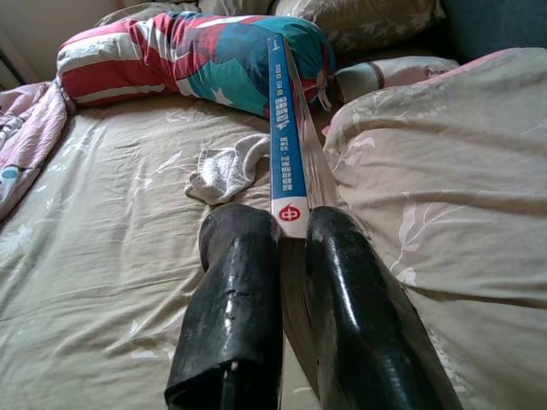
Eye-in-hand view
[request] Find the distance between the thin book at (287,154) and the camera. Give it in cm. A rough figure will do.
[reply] About 12 cm.
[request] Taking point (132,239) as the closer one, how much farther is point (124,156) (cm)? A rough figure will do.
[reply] About 20 cm.
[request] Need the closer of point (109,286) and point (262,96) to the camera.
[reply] Point (109,286).
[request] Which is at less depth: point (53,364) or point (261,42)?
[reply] Point (53,364).
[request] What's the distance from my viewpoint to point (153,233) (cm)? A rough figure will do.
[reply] About 59 cm.
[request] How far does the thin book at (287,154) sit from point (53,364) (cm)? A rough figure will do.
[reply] About 49 cm.
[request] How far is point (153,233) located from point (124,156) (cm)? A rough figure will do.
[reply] About 29 cm.
